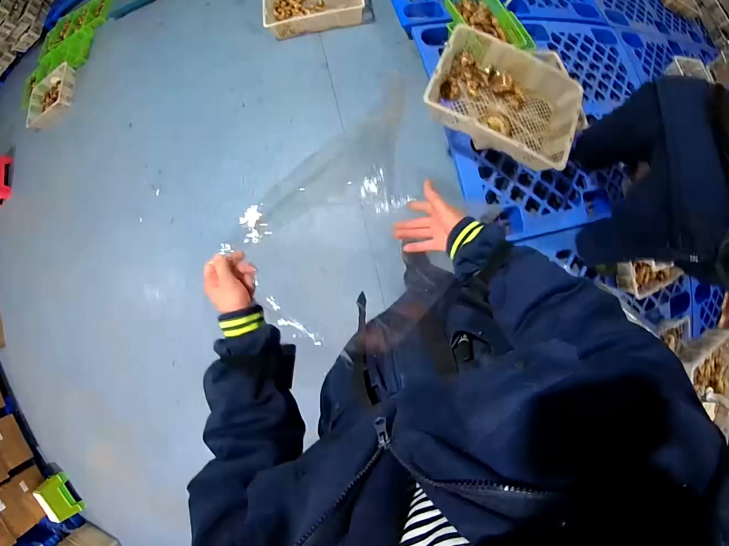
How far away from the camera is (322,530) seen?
0.167 meters

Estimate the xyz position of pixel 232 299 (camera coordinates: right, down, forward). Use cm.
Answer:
(-17.4, 3.6, 42.8)

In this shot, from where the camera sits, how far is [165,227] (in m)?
1.401

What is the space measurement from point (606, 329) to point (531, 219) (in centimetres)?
101.5

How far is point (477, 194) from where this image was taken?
1206 mm

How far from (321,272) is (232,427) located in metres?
1.032

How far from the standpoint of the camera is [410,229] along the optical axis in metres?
0.585

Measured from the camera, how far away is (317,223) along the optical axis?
4.547 feet

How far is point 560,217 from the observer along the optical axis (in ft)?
3.856

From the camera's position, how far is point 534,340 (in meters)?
0.380

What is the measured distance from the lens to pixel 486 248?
1.535 ft

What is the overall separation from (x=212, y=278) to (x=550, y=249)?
120.7cm

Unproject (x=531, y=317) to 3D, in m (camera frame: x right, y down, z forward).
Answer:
(0.218, 0.060, 0.407)

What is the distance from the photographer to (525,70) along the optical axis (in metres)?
0.878

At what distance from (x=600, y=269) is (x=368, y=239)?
39.95 inches

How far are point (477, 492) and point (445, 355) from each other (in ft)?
0.965

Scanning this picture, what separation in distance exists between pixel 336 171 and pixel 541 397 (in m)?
1.285

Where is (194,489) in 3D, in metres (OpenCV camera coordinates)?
(-0.200, 0.262, 0.311)

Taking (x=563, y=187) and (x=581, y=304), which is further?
(x=563, y=187)
